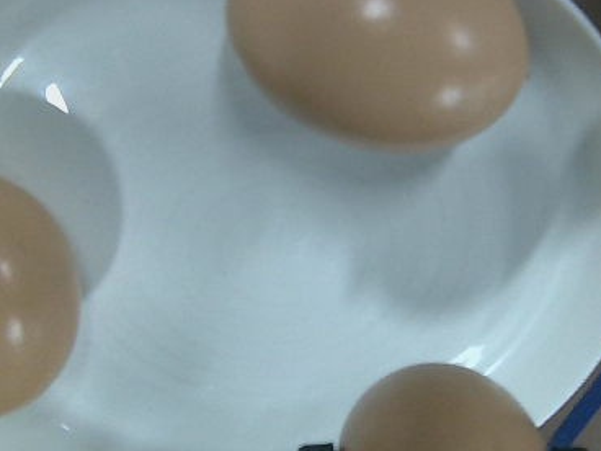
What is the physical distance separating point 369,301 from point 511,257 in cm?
4.0

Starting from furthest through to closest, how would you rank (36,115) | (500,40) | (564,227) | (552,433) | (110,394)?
(552,433) → (110,394) → (564,227) → (36,115) → (500,40)

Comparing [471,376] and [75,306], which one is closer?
[471,376]

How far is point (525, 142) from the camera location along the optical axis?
0.178 m

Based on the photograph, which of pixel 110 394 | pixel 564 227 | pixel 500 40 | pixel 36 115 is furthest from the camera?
pixel 110 394

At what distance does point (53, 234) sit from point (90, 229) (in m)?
0.016

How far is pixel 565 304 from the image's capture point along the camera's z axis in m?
0.203

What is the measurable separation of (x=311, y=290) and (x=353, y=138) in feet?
0.215

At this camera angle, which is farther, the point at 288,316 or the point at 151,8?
the point at 288,316

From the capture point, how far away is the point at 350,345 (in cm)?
21.5

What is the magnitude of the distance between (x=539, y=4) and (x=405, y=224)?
0.065m

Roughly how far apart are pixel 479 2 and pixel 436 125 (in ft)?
0.077

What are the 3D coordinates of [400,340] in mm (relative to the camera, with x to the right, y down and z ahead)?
(29, 33, 215)

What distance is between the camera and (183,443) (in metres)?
0.231

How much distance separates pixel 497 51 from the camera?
0.460ft

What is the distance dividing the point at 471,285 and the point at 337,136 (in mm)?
76

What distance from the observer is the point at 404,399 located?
14.4cm

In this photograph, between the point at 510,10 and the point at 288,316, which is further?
the point at 288,316

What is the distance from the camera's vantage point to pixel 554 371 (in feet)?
0.695

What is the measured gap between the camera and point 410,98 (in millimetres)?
140

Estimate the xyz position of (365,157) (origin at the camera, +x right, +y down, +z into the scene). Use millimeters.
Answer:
(16, -16, 181)

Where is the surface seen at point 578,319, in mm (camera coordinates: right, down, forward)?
(77, 26, 203)

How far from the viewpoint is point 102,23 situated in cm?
15.8
